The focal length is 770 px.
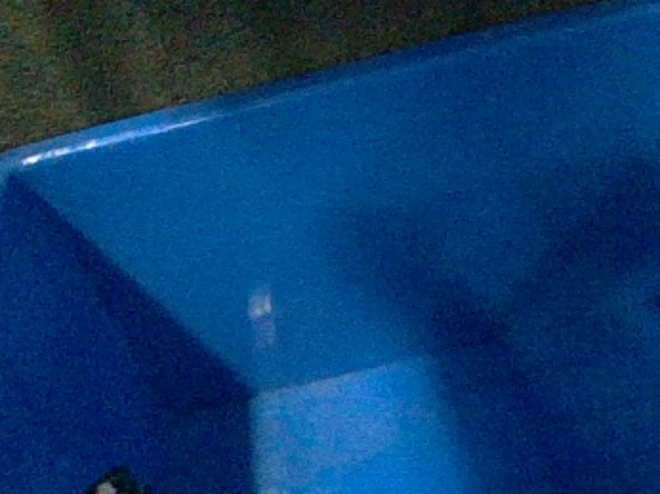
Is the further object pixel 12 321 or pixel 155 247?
pixel 155 247

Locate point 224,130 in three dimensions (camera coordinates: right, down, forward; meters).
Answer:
(-0.042, -0.046, 0.320)

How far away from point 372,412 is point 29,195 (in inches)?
7.46

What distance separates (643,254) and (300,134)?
0.616 ft

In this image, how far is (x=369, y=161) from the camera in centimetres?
33.5

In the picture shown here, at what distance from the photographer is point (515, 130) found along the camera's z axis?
1.100ft

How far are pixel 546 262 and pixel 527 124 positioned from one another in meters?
0.079

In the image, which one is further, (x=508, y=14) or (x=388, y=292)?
(x=388, y=292)

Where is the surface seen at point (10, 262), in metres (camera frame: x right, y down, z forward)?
(-0.116, 0.006, 0.289)

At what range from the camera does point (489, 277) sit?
38.2cm

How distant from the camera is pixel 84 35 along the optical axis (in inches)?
12.41

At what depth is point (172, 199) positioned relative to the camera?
0.335m

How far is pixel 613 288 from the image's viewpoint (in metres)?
0.395

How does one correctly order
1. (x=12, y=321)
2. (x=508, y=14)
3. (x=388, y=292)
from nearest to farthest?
(x=12, y=321) → (x=508, y=14) → (x=388, y=292)

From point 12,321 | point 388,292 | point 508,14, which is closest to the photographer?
point 12,321

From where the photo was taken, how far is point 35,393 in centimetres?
27.6

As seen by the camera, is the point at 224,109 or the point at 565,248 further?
the point at 565,248

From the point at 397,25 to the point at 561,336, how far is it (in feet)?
0.601

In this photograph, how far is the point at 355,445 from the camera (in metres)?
0.375

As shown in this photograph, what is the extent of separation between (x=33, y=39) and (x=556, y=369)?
0.280 m

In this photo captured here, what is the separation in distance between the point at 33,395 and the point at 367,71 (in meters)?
0.177

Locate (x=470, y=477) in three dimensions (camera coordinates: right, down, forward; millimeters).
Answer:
(66, 108, 348)

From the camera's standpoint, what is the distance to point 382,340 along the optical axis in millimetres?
398
